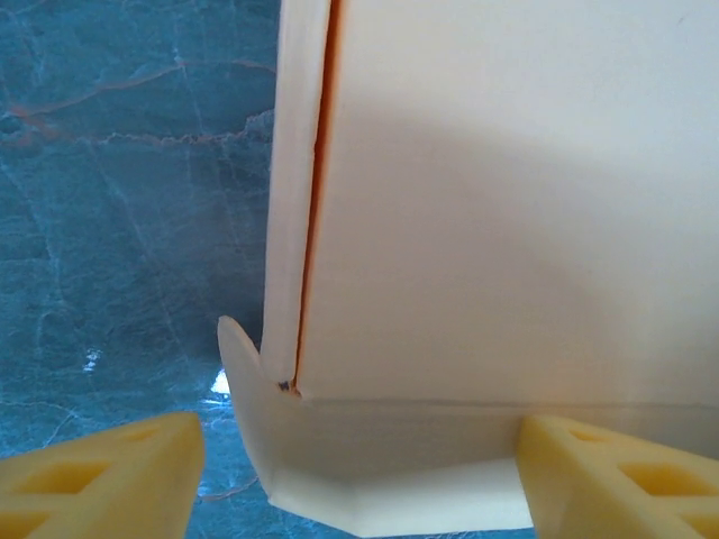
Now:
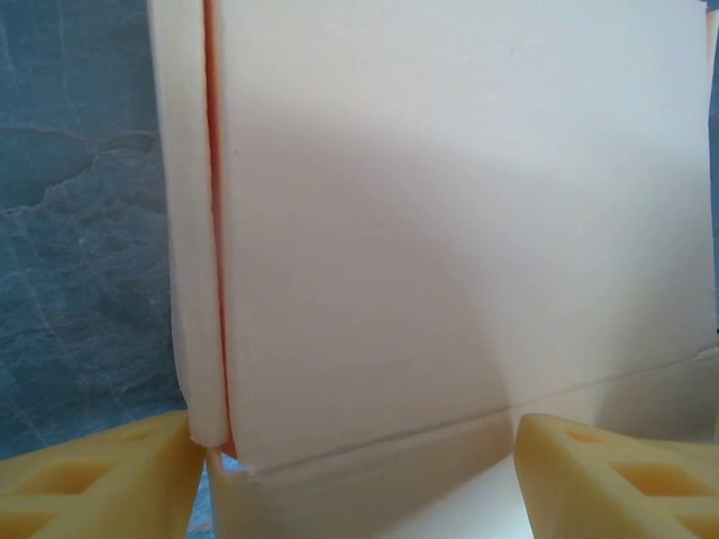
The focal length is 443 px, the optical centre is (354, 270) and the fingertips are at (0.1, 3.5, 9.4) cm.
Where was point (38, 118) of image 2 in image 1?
[248, 54]
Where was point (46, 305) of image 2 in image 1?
[238, 224]
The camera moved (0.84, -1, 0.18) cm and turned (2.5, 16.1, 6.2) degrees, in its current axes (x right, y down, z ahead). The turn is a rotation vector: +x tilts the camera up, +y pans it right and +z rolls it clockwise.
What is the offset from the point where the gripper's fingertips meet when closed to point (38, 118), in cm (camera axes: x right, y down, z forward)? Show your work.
In image 1: (248, 54)
Lens distortion: small
Without the rotation = (248, 54) rotated by (-2.5, -16.1, -6.2) degrees = (81, 73)
Disparity in y = 73 - 118 = -45 px
Pixels from centre = 73 - 270 = -197 px
Depth = (focal length · move down - pixels from centre · move ahead) / disparity = (443 · (-1) - (-197) · 0.18) / (-45) = (-443 - (-35.46)) / (-45) = -407.54 / (-45) = 9.1 cm
Right of the camera = (x - centre x) · depth / focal length = (38 - 354) · 9.1 / 443 = -6.5 cm
Down from the camera = (y - centre y) · depth / focal length = (118 - 270) · 9.1 / 443 = -3.1 cm
Offset = (right, down, depth) - fingertips = (-6.5, -3.1, 9.1) - (0.1, 3.5, 9.4) = (-6.6, -6.6, -0.3) cm
Between the fingers? no
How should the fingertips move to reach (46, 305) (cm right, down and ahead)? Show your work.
In image 1: (238, 224)
Lens distortion: small
Without the rotation = (238, 224) rotated by (-2.5, -16.1, -6.2) degrees = (87, 261)
Disparity in y = 261 - 305 = -44 px
Pixels from centre = 261 - 270 = -9 px
Depth = (focal length · move down - pixels from centre · move ahead) / disparity = (443 · (-1) - (-9) · 0.18) / (-44) = (-443 - (-1.62)) / (-44) = -441.38 / (-44) = 10.0 cm
Right of the camera = (x - centre x) · depth / focal length = (46 - 354) · 10.0 / 443 = -7.0 cm
Down from the camera = (y - centre y) · depth / focal length = (305 - 270) · 10.0 / 443 = 0.8 cm
Offset = (right, down, depth) - fingertips = (-7.0, 0.8, 10.0) - (0.1, 3.5, 9.4) = (-7.1, -2.7, 0.6) cm
Between the fingers? no
